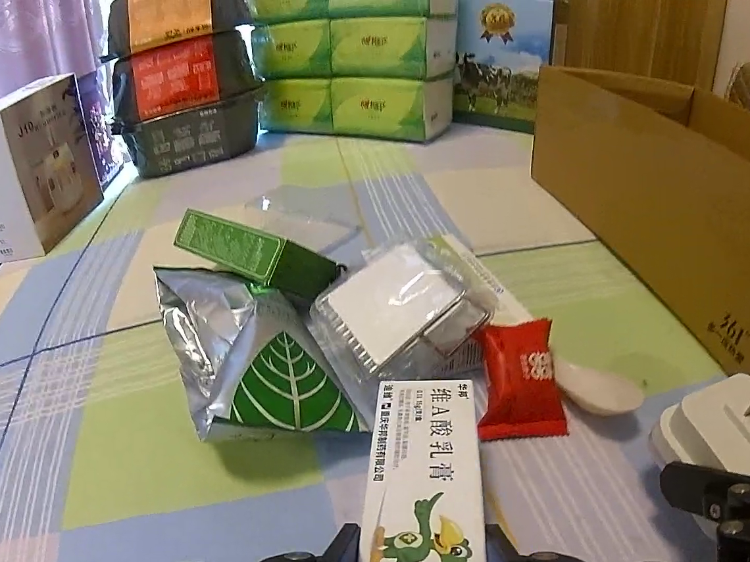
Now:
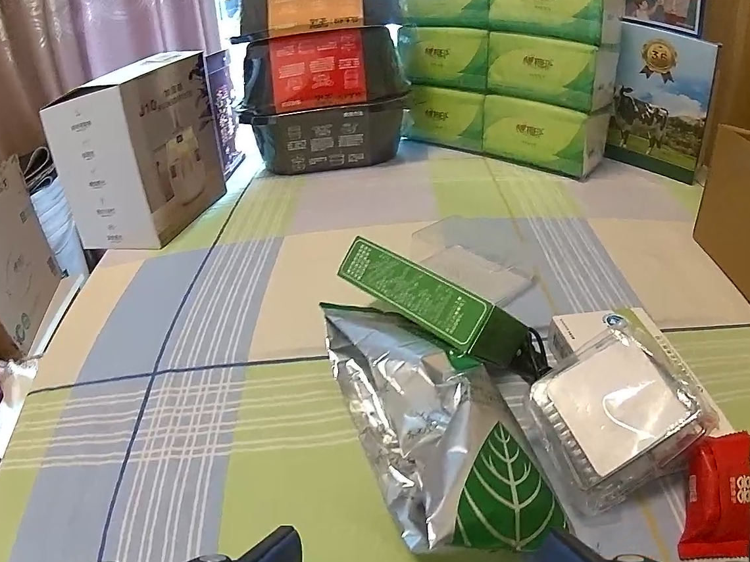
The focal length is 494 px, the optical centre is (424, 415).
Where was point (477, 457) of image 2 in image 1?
[256, 358]
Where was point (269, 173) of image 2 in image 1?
[141, 178]
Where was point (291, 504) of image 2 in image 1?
[128, 435]
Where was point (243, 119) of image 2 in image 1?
[113, 131]
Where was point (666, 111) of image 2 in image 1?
[509, 70]
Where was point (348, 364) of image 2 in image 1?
[174, 313]
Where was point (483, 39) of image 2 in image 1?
[325, 28]
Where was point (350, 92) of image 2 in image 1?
[205, 93]
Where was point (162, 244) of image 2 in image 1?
[45, 251]
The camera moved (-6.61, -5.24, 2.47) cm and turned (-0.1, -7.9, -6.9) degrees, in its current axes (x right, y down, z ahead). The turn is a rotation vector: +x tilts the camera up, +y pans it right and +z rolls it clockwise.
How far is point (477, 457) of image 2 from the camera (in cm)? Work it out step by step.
Match in image 1: (256, 358)
Lens distortion: too large to triangulate
Estimated depth ≈ 20.7 cm
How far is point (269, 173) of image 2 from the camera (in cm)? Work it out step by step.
Match in image 1: (141, 178)
Lens distortion: too large to triangulate
Estimated depth ≈ 53.1 cm
